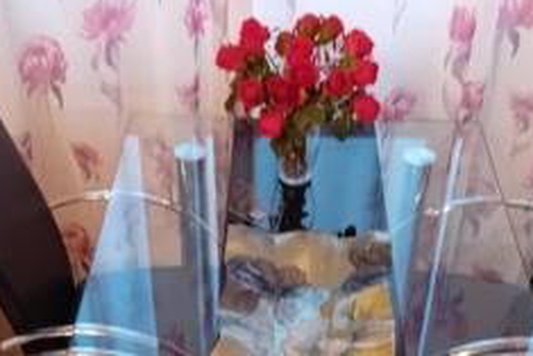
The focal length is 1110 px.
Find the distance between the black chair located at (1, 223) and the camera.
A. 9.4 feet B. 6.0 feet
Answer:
B.
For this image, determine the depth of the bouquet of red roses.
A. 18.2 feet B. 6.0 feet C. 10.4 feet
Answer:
B.
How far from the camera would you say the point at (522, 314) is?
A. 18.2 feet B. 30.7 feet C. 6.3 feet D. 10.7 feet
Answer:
C.
